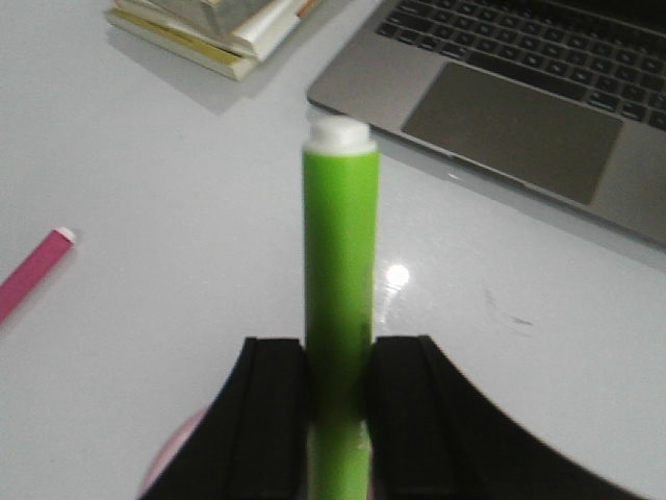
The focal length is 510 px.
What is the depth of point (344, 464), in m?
0.117
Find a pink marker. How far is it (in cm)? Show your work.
Position in the image: (58, 242)
Edges: (22, 264), (40, 281)
Apparent span = sqrt((40 - 22)^2 + (281 - 264)^2) = 25 px
True span ≈ 1.5 cm
Depth = focal length * true span / apparent span = 510 * 1.5 / 25 = 30.6 cm
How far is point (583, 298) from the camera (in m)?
0.309
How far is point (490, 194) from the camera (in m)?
0.353
